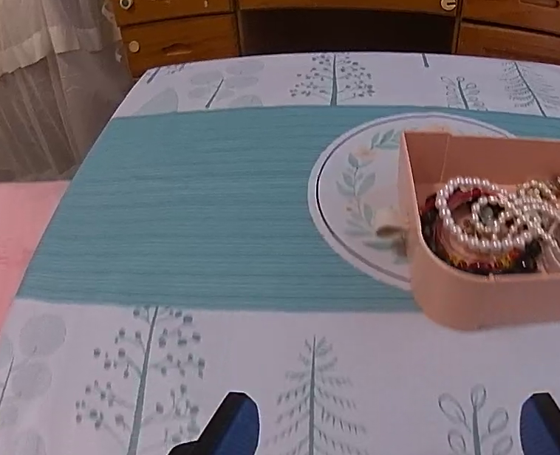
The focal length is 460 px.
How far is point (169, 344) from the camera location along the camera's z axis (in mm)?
265

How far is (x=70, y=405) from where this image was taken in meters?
0.245

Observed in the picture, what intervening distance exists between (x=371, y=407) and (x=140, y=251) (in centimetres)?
19.7

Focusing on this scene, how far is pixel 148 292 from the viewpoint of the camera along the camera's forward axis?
295mm

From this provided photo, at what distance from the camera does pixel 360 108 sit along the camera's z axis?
0.413 metres

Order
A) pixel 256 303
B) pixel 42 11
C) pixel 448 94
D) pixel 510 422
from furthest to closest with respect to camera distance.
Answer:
pixel 42 11
pixel 448 94
pixel 256 303
pixel 510 422

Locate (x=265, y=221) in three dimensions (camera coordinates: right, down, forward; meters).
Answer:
(-0.010, -0.004, 0.325)

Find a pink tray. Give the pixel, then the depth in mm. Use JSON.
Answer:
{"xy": [551, 300], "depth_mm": 214}

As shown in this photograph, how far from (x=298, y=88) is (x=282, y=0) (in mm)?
603

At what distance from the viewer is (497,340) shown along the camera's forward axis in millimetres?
231

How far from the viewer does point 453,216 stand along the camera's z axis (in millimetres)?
294

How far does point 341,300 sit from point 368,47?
2.797 ft

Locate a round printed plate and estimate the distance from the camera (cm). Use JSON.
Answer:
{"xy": [352, 193], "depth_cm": 33.3}

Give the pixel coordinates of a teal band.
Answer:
(196, 222)

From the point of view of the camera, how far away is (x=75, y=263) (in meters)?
0.327

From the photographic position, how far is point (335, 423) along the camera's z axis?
0.707 ft

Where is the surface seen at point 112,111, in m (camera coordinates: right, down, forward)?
(-0.490, -0.330, 1.216)

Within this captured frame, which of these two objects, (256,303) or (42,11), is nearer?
(256,303)

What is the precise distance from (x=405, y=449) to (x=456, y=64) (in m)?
0.424

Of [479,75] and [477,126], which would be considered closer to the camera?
[477,126]
